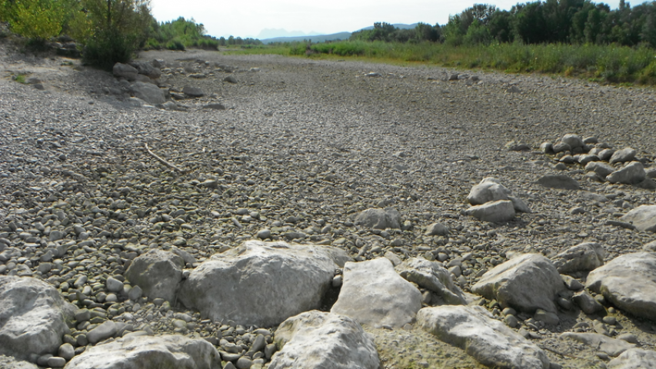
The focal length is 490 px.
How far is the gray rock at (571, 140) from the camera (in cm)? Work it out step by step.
Opposite edges: (565, 134), (582, 147)
Physical span ~ 30.3 cm
Span in pixels = sqrt((582 - 565)**2 + (147 - 134)**2) = 21 px
Distance from the camera = focal length * physical span / span in pixels = 490 * 30.3 / 21 = 707.0 cm
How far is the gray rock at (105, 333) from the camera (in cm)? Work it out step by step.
Opposite edges: (88, 341), (118, 325)
Physical span ~ 16.8 cm
Span in pixels = sqrt((118 - 88)**2 + (341 - 325)**2) = 34 px
Distance from the camera = focal length * physical span / span in pixels = 490 * 16.8 / 34 = 242.1 cm
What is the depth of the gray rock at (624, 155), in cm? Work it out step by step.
Opposite edges: (610, 157), (636, 153)
Physical span ~ 32.1 cm
Span in pixels = sqrt((636 - 610)**2 + (157 - 153)**2) = 26 px
Distance from the camera = focal length * physical span / span in pixels = 490 * 32.1 / 26 = 605.0 cm
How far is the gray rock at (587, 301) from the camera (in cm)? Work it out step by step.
Opposite edges: (576, 292), (596, 312)
Physical span ~ 16.4 cm
Span in pixels = sqrt((596 - 576)**2 + (312 - 292)**2) = 28 px
Distance from the camera = focal length * physical span / span in pixels = 490 * 16.4 / 28 = 287.0 cm
